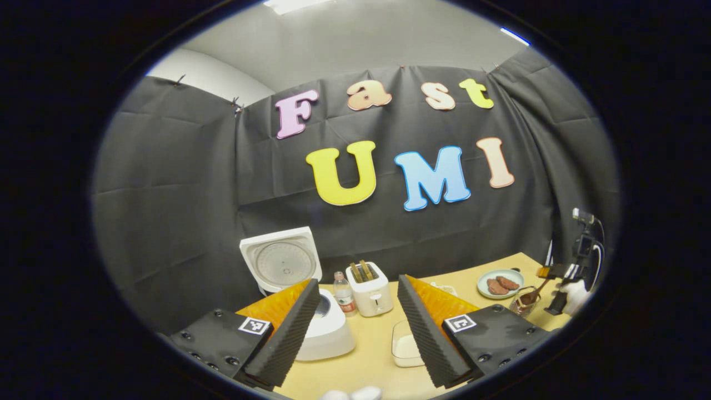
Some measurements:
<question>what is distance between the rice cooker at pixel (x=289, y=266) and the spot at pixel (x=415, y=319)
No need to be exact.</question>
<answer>0.56 m.</answer>
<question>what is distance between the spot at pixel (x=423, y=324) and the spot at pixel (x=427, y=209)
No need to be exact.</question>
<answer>0.79 m.</answer>
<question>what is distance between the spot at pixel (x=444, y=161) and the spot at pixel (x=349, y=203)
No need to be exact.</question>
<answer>0.52 m.</answer>
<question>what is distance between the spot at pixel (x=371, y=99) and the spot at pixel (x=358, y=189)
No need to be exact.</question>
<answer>0.57 m.</answer>
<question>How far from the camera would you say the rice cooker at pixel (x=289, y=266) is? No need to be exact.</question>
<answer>0.55 m.</answer>
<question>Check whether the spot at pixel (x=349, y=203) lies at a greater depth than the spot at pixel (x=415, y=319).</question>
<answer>Yes.</answer>
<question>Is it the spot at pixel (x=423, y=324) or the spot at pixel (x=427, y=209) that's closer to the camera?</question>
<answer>The spot at pixel (x=423, y=324).</answer>
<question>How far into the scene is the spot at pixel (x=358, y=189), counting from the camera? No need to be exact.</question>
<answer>0.84 m.</answer>
